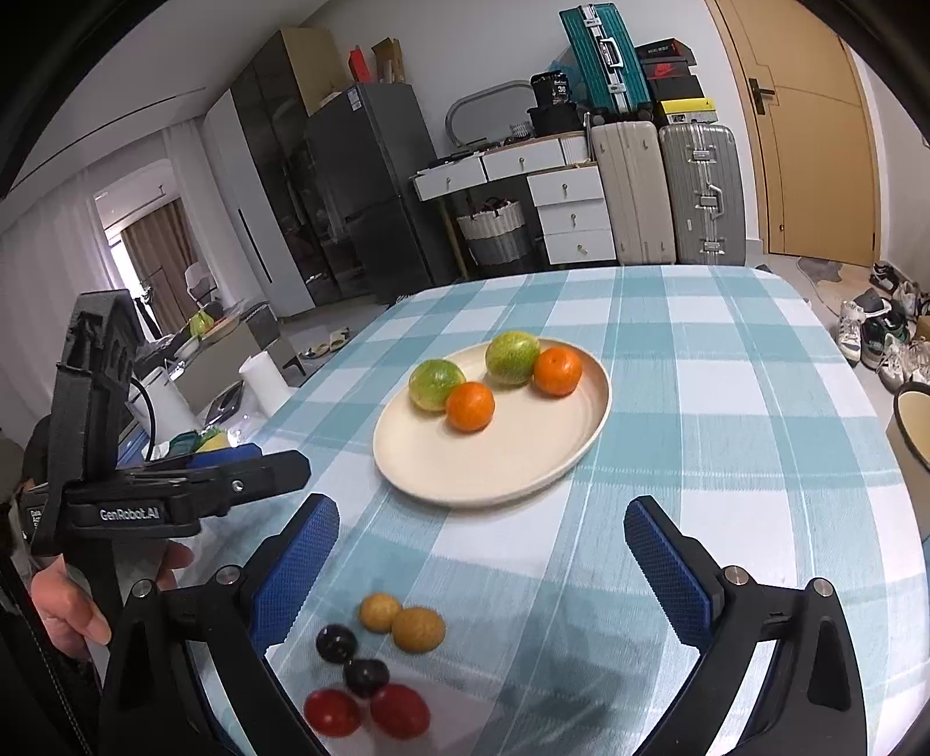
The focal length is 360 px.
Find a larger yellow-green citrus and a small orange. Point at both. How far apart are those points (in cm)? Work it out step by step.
Larger yellow-green citrus: pixel (511, 355), depth ≈ 30.2 cm
Small orange: pixel (469, 405), depth ≈ 27.9 cm
Difference across the image ≈ 5.5 cm
Depth difference = 30.2 − 27.9 = 2.3 cm
Total distance = √(difference across the image² + depth difference²) = √(5.5² + 2.3²) = 6.0 cm
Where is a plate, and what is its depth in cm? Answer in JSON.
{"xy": [537, 437], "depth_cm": 27.0}
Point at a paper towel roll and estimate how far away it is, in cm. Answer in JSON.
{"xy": [256, 371], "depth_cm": 58.9}
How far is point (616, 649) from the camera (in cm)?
13.7
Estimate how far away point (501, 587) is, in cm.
18.5
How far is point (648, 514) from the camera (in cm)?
9.7
